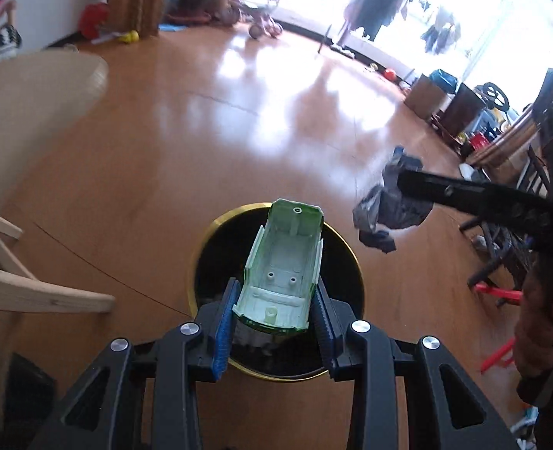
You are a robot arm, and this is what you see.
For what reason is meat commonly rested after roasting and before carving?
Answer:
Resting allows the meat to retain more of its juices when it is carved.
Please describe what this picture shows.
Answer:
A black gripper with blue fingertips holds a pale green plastic object above a round, dark container on a brown floor, while another gripping tool at the right holds a crumpled grey item in a cluttered room.
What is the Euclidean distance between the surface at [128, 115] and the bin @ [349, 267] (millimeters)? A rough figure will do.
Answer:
Estimated: 886mm.
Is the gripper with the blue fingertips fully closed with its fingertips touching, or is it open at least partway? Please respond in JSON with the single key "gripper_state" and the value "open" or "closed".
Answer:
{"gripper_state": "open"}
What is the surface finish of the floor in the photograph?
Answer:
Smooth and glossy
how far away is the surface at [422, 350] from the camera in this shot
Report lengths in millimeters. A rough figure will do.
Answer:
62mm.
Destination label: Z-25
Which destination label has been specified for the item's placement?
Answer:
Z-25
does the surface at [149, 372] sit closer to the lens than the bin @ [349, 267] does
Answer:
Yes.
